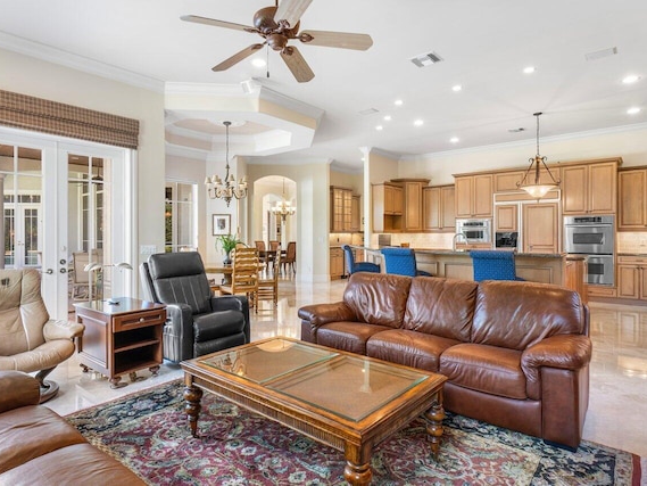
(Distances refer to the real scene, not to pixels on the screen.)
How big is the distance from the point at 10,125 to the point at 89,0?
4.71ft

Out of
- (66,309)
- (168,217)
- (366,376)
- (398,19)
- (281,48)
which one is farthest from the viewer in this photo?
(168,217)

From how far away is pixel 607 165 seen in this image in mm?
6647

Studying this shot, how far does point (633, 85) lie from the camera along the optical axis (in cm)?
501

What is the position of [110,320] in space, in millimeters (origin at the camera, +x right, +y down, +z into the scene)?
(-1678, 611, 3061)

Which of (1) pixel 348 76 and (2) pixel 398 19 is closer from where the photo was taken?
(2) pixel 398 19

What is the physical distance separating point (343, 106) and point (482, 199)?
12.3 feet

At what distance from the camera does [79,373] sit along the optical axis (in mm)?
3411

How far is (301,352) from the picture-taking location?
2.72 meters

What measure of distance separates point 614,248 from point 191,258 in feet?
22.0

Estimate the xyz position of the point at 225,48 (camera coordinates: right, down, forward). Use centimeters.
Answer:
(-99, -196, 394)

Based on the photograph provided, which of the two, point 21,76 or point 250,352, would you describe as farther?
point 21,76

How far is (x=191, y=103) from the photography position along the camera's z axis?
4.99 m

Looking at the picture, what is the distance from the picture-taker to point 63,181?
161 inches

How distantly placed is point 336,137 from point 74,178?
4625 mm

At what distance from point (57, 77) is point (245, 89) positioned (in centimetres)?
200

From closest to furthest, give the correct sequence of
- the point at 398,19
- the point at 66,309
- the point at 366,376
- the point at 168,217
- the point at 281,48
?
the point at 366,376 → the point at 281,48 → the point at 398,19 → the point at 66,309 → the point at 168,217

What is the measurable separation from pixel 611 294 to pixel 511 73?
174 inches

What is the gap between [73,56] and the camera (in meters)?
3.99

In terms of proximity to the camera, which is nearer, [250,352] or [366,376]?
[366,376]

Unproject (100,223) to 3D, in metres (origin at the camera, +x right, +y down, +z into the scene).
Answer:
(-2.53, -0.22, 4.40)

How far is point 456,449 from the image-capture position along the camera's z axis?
2250mm

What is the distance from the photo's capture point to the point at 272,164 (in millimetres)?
9826
